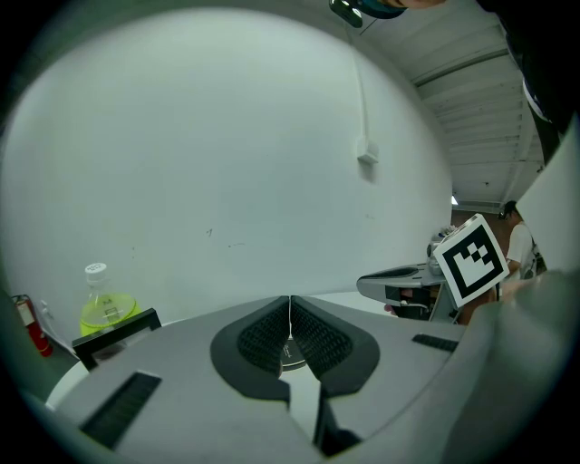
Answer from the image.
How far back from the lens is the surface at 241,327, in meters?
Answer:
0.062m
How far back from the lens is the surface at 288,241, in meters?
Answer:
0.431m
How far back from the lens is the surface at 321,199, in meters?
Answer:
0.452m
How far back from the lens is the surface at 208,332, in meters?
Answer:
0.055m
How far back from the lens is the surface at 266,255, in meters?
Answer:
0.413m
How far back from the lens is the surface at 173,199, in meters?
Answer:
0.306m
